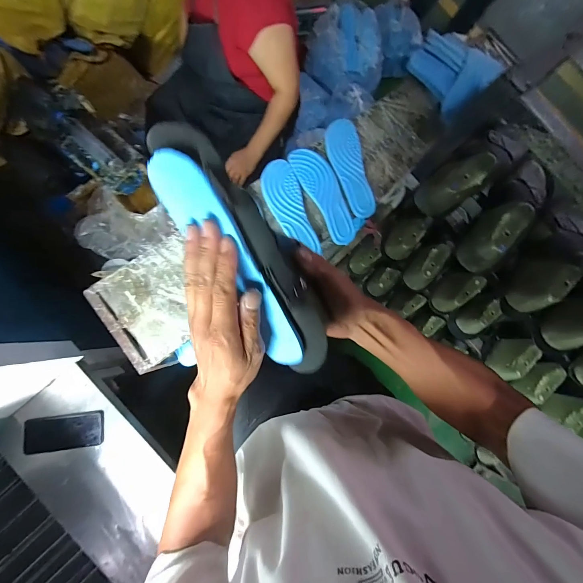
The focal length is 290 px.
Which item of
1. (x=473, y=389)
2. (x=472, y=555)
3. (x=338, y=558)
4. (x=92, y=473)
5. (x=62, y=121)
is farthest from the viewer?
(x=62, y=121)

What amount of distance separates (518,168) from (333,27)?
1.334 m

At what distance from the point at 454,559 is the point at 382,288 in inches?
30.85

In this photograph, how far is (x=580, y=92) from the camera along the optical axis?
388 mm

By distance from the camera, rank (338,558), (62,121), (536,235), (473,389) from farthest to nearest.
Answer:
(62,121)
(536,235)
(473,389)
(338,558)

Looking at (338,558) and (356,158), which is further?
(356,158)

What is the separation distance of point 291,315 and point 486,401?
256 millimetres

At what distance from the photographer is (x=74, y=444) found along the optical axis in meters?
0.665

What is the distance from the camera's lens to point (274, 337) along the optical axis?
12.53 inches

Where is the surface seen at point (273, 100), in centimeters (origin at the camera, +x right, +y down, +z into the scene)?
(-5.9, -61.2, 94.1)

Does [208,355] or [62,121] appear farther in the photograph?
[62,121]

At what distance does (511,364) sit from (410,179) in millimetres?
517

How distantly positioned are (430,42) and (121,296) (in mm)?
937

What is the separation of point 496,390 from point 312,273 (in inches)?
10.36

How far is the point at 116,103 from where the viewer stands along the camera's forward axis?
124.8 centimetres

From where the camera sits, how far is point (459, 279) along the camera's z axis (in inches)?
27.97

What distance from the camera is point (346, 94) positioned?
1.332m

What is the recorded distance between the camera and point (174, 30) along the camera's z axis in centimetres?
146.4

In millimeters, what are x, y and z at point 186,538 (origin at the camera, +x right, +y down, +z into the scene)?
(-120, 282, 334)

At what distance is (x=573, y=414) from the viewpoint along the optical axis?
2.368 ft

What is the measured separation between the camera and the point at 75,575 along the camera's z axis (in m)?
0.817

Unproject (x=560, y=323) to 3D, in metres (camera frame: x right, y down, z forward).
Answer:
(0.473, 0.056, 0.514)
